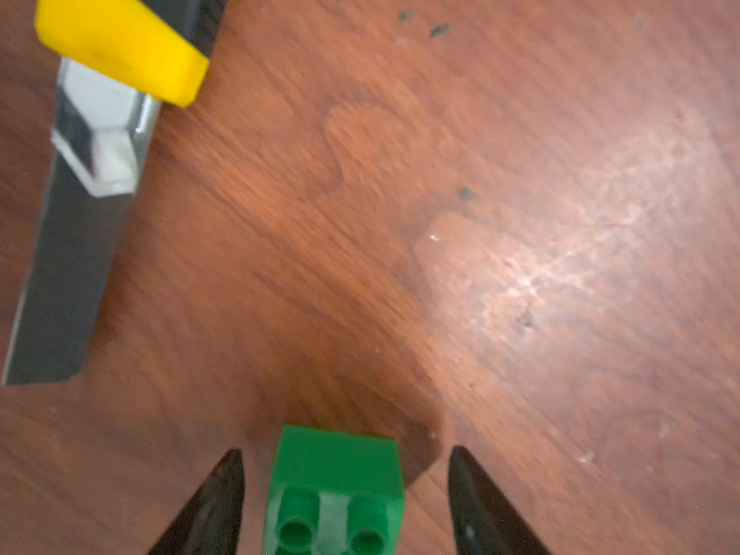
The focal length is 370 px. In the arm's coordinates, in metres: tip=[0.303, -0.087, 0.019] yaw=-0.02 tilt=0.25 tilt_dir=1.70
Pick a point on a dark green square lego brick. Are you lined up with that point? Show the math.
Dark green square lego brick: pixel (337, 490)
Where the gripper would land: (350, 458)
Offset right in the picture ≈ -0.003 m
Offset up in the picture ≈ 0.000 m
Picture right, in the arm's axes = (cos(yaw), sin(yaw)) = (cos(-0.02), sin(-0.02)) = (1.000, -0.020)
Picture up, in the arm's axes = (-sin(yaw), cos(yaw)) = (0.020, 1.000)
Move = offset right × picture right + offset up × picture up = -0.003 × (1.000, -0.020) + 0.000 × (0.020, 1.000) = (-0.003, 0.000) m
New position = tip + move = (0.303, -0.087) + (-0.003, 0.000) = (0.300, -0.087) m
Distance to move = √((-0.003)² + 0.000²) = 0.003 m
Lined up (within 0.02 m)? 0.003 < 0.02, so yes
